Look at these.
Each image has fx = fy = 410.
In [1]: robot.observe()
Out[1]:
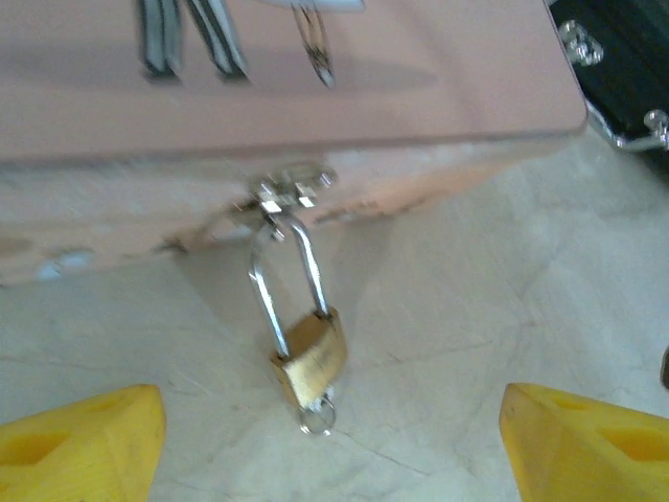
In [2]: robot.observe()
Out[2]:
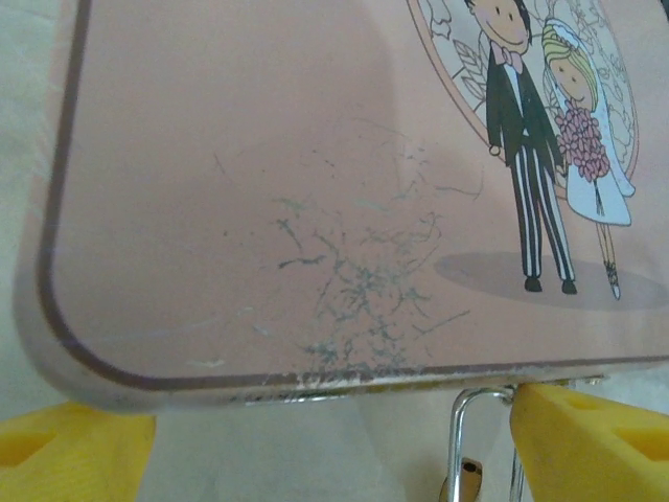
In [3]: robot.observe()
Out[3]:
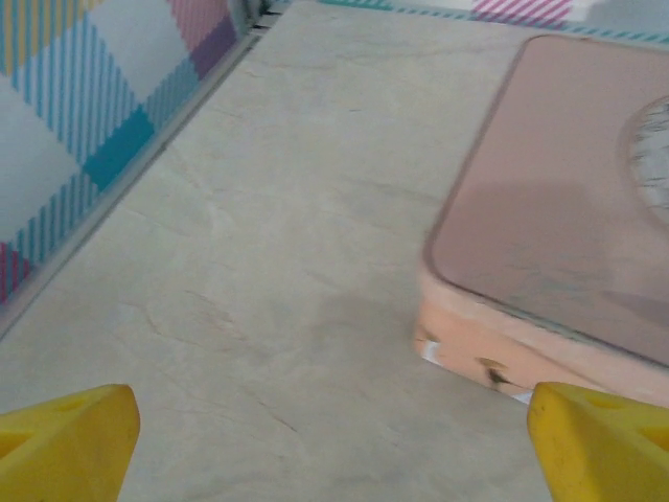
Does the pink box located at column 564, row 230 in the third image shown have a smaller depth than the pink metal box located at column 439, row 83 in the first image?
nope
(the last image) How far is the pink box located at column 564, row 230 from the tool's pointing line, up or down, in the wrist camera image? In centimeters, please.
1.1cm up
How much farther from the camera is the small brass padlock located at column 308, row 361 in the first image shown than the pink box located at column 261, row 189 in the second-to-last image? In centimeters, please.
7.8cm
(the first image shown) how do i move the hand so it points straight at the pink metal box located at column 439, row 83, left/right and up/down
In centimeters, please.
3.1cm right, 6.4cm up
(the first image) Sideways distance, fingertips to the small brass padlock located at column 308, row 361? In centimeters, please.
0.7cm left
